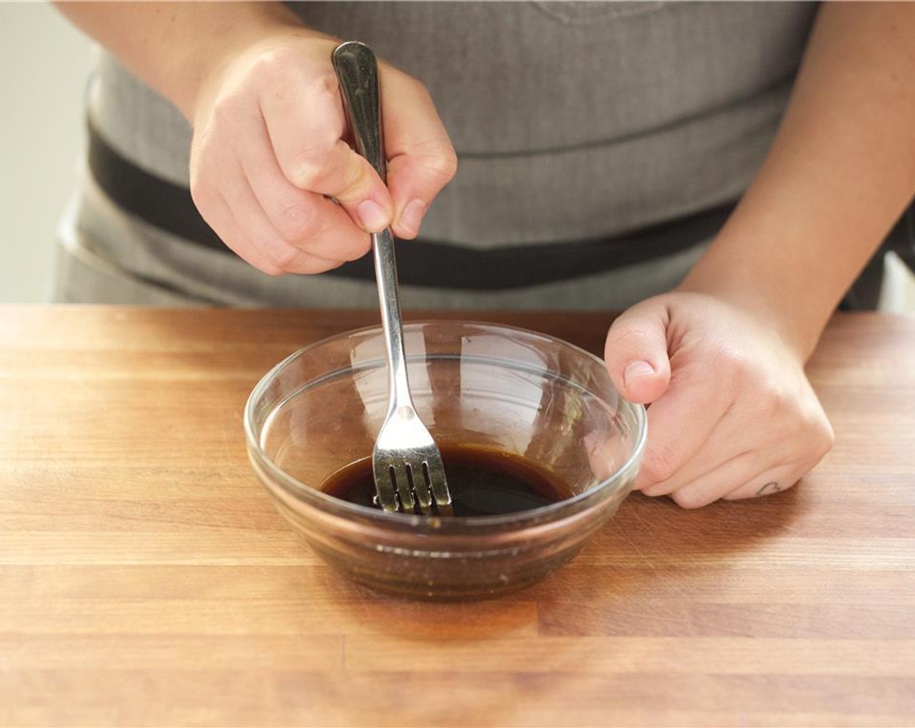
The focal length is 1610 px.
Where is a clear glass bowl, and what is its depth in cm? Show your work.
Pixel: (461, 412)
Opposite edges: (250, 448), (639, 454)
Span in the image = √((639 - 250)² + (454 - 448)²) = 389 px
True span ≈ 15.2 cm
Distance = focal length × true span / span in the image = 1610 × 15.2 / 389 = 62.9 cm
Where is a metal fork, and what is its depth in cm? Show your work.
Pixel: (403, 426)
Opposite edges: (351, 41), (414, 506)
Span in the image = √((414 - 351)² + (506 - 41)²) = 469 px
True span ≈ 17.5 cm
Distance = focal length × true span / span in the image = 1610 × 17.5 / 469 = 60.1 cm
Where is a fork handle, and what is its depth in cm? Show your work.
Pixel: (373, 151)
Opposite edges: (354, 41), (403, 401)
Span in the image = √((403 - 354)² + (401 - 41)²) = 363 px
True span ≈ 13.4 cm
Distance = focal length × true span / span in the image = 1610 × 13.4 / 363 = 59.4 cm
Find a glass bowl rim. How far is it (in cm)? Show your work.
Pixel: (432, 519)
Opposite edges: (245, 434), (641, 450)
Span in the image = √((641 - 245)² + (450 - 434)²) = 396 px
True span ≈ 13.4 cm
Distance = focal length × true span / span in the image = 1610 × 13.4 / 396 = 54.5 cm
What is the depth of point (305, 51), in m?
0.597
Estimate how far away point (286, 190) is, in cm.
59.5
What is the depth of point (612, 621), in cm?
56.2
